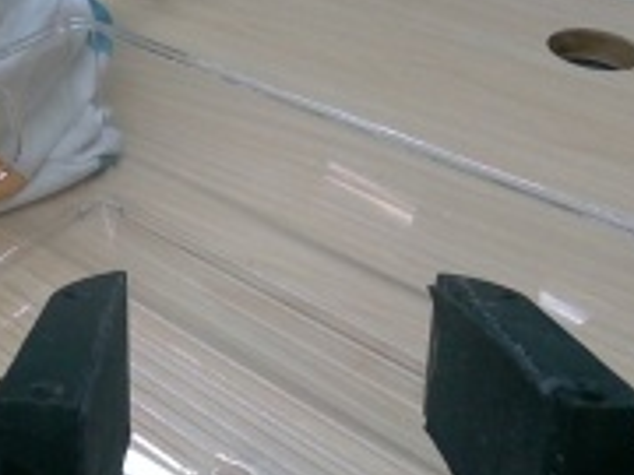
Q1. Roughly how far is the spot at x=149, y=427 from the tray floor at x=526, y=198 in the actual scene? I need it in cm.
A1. 18.5

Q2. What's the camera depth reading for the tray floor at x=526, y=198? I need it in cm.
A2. 32.8

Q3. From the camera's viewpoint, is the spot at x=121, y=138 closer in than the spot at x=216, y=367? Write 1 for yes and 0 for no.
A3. 0

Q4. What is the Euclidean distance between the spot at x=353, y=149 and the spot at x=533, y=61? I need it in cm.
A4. 13.1

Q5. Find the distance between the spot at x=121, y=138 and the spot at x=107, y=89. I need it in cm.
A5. 5.5

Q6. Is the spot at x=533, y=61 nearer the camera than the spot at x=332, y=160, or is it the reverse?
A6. spot at x=332, y=160

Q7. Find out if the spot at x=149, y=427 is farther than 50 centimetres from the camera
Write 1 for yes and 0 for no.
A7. 0

